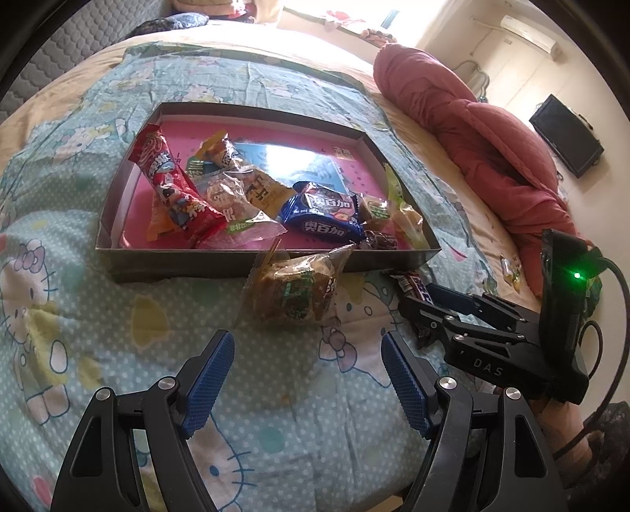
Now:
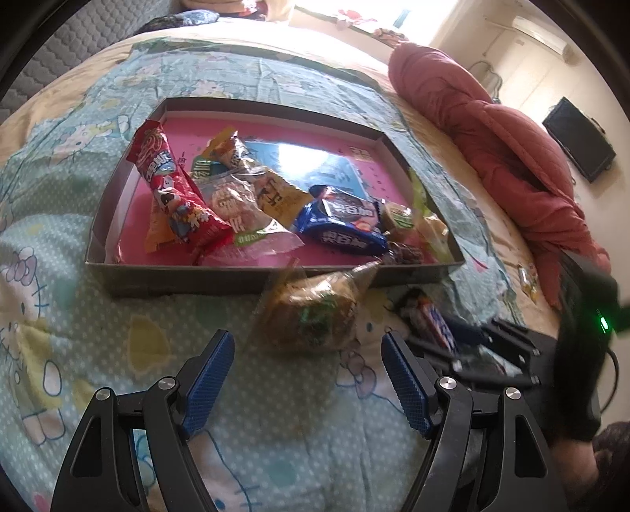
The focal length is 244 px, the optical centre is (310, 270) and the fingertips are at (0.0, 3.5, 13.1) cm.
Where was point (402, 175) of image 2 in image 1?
[381, 171]
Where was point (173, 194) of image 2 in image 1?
[173, 189]
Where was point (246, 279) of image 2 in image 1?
[237, 262]
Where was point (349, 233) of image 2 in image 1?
[328, 222]
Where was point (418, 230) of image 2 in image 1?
[394, 220]
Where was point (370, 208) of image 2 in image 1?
[348, 201]
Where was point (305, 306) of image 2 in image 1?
[287, 282]
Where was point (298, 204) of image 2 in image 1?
[282, 198]
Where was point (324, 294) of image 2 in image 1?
[303, 270]
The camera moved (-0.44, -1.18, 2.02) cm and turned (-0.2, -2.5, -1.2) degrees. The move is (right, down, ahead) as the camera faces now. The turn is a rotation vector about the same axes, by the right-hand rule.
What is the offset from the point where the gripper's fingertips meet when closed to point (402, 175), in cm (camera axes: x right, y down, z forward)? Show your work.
In image 1: (381, 171)
Lens distortion: too large to triangulate
Depth: about 27.8 cm
Right of the camera: about 11.7 cm
Down from the camera: about -12.0 cm
Offset = (right, down, depth) - fingertips = (11.7, -12.0, 27.8) - (0.0, 3.5, 13.1) = (11.7, -15.5, 14.7) cm
Would closing now pinch that exact spot? no
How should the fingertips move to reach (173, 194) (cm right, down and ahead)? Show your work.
In image 1: (173, 189)
Lens distortion: too large to triangulate
Depth: about 11.4 cm
Right of the camera: about -7.5 cm
Down from the camera: about -4.2 cm
Offset = (right, down, depth) - fingertips = (-7.5, -4.2, 11.4) - (0.0, 3.5, 13.1) = (-7.5, -7.7, -1.7) cm
Would closing now pinch that exact spot? no
